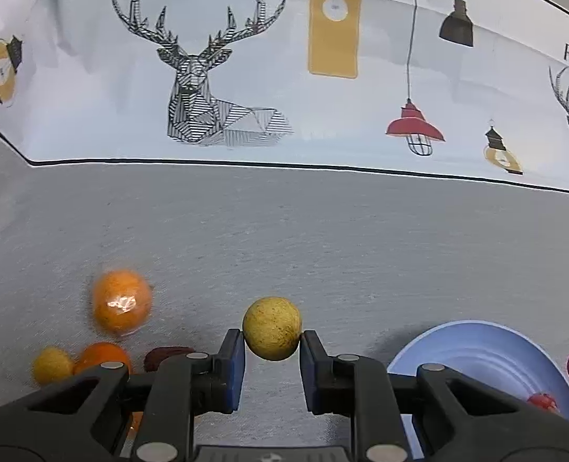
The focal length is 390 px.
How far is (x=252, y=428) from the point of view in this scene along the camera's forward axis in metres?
0.211

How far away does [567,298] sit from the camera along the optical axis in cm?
32.8

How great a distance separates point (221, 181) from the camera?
0.336 m

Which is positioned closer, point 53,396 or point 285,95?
point 53,396

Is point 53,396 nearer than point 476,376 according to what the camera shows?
Yes

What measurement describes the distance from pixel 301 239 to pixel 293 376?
0.114m

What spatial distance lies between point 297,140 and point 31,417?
1.183 ft

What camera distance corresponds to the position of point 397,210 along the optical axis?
1.168 ft

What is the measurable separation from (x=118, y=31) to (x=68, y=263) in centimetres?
26.7

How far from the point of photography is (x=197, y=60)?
1.268ft

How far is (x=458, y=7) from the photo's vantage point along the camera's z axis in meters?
0.412

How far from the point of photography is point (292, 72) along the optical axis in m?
0.407

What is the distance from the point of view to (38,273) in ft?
0.793

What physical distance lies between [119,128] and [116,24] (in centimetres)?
12.7

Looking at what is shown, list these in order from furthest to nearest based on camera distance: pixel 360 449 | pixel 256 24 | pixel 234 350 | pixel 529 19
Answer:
1. pixel 529 19
2. pixel 256 24
3. pixel 234 350
4. pixel 360 449

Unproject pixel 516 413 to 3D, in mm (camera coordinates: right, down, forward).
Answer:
(49, 38, 65)

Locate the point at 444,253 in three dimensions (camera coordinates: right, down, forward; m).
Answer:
(0.145, 0.019, 0.333)
